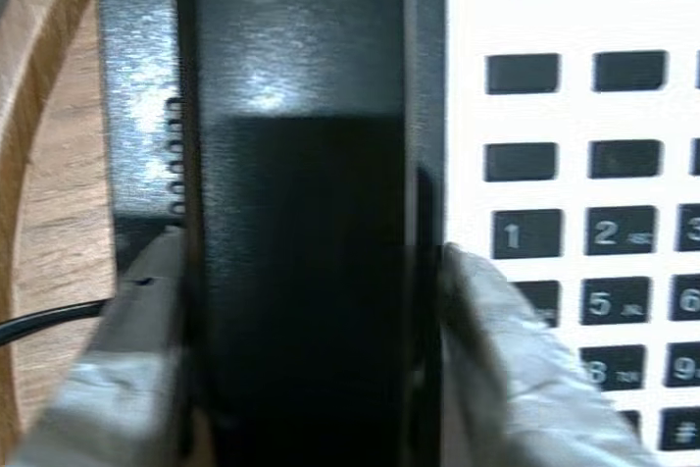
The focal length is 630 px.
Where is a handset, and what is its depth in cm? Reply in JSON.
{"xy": [305, 129], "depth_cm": 7.9}
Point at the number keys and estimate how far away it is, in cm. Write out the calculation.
Location: (619, 230)
Endpoints: (586, 230), (655, 230)
Apparent size = 655 - 586 = 69 px
Real size ≈ 1.5 cm
Distance from the camera = focal length · real size / apparent size = 630 · 1.5 / 69 = 13.7 cm
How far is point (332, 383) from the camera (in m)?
0.084
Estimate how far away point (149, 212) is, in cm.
11.5
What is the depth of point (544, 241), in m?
0.132
